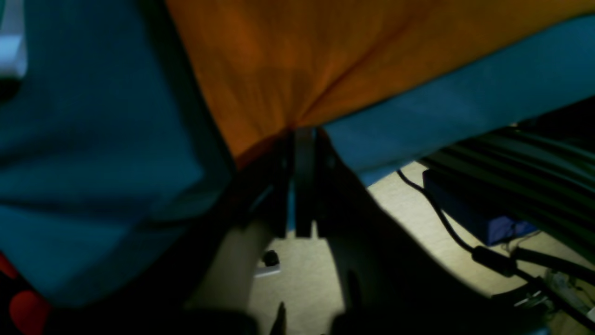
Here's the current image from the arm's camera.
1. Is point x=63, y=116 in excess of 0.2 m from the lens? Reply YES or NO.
NO.
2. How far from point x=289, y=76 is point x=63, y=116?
About 0.092 m, straight-line.
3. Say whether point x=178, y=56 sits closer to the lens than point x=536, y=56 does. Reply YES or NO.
YES.
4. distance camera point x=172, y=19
Point x=172, y=19 sits about 0.094 m away.
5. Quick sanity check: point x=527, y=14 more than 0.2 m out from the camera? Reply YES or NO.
NO.
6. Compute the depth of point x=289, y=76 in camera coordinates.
0.105 m or so.
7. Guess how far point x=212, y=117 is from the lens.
Depth: 0.109 m.
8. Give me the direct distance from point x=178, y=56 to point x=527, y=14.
approx 0.156 m
